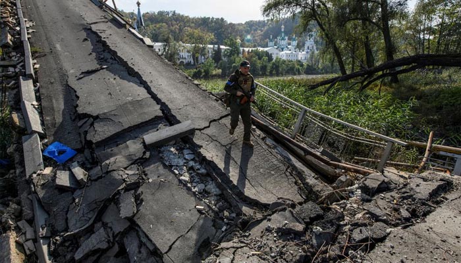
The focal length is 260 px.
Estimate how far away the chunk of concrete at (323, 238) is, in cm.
307.2
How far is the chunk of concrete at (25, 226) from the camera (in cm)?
415.2
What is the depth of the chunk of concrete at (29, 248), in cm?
392.6
